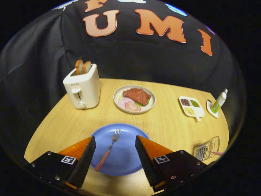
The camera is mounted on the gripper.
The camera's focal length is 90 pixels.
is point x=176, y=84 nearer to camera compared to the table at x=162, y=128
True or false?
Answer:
false
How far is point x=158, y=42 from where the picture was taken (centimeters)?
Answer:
Close to 44.4 cm.
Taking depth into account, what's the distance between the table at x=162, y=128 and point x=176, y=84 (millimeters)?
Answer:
About 465 mm, straight-line.
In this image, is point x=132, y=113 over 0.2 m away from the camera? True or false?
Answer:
true
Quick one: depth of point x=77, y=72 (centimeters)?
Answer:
Approximately 31.3 cm.
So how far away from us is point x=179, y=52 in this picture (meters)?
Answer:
Depth: 0.456 m.
